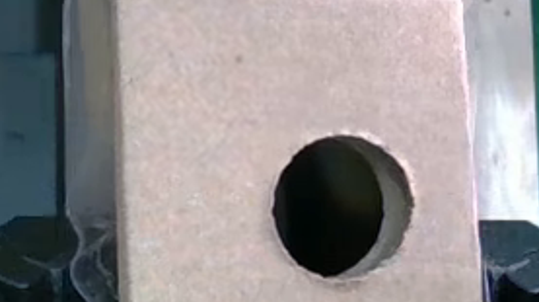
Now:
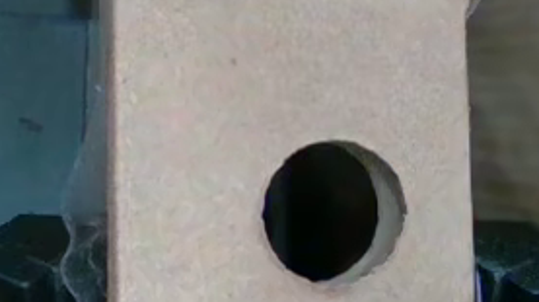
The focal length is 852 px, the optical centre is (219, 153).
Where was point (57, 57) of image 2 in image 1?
[32, 84]
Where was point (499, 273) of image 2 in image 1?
on the gripper
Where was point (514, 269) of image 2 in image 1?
on the gripper
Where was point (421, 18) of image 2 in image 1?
moved
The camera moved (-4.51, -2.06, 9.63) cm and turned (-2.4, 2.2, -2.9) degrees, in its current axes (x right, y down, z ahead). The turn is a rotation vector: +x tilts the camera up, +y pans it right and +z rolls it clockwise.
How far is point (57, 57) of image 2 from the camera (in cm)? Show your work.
In image 1: (32, 84)
Lens distortion: small
Corrected for the turn = (32, 84) rotated by (2.4, -2.2, 2.9) degrees = (1, 37)
Disparity in x = 1 - 57 = -56 px
Pixels from centre = 1 - 219 = -218 px
Depth = (focal length * move right - pixels from centre * move ahead) / disparity = (852 * (-4.51) - (-218) * 9.63) / (-56) = (-3842.52 - (-2099.34)) / (-56) = -1743.18 / (-56) = 31.1 cm
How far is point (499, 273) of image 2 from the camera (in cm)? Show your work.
In image 1: it moves with the camera, so can't triangulate
Depth by eye ~ 12.1 cm
